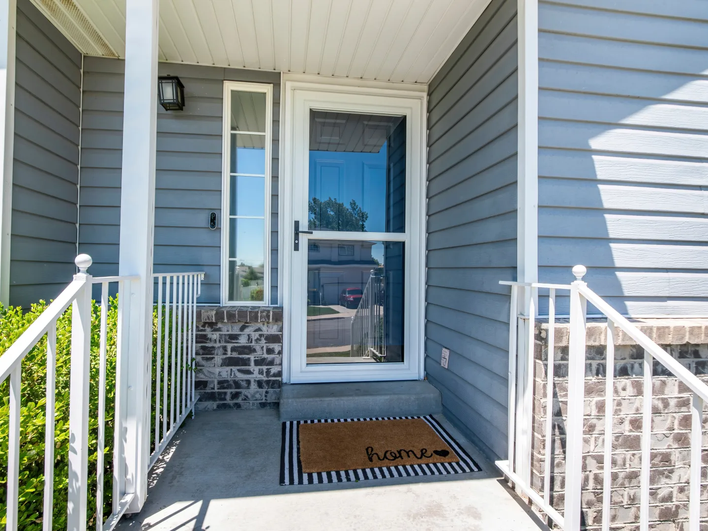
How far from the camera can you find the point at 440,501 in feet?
5.62

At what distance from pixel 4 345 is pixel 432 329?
239 cm

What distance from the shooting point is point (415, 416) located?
2.58m

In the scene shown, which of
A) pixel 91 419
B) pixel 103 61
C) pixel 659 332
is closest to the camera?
pixel 91 419

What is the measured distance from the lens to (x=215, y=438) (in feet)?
7.22

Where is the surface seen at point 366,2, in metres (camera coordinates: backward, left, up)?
(-2.07, -0.06, 1.44)

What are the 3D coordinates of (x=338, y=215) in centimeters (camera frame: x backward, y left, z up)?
(-291, 13, 39)

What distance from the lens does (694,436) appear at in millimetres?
1099

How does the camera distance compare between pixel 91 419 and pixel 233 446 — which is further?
pixel 233 446

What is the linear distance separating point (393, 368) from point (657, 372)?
1612 millimetres

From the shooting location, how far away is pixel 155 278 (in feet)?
8.55

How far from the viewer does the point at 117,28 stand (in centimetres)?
235

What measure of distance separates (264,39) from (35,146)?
153cm

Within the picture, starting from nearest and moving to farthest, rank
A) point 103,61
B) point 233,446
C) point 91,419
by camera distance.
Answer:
1. point 91,419
2. point 233,446
3. point 103,61

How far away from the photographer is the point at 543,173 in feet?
6.08

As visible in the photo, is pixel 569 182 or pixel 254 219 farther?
pixel 254 219

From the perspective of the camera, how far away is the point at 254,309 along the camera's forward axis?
8.67 feet

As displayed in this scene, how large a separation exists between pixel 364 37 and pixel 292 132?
0.80 meters

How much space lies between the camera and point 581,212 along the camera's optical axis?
191cm

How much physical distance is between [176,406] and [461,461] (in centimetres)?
165

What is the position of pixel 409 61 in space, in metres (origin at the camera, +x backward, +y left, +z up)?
(-2.66, -0.38, 1.43)

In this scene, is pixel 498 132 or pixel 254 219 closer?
pixel 498 132

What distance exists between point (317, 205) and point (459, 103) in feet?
3.93
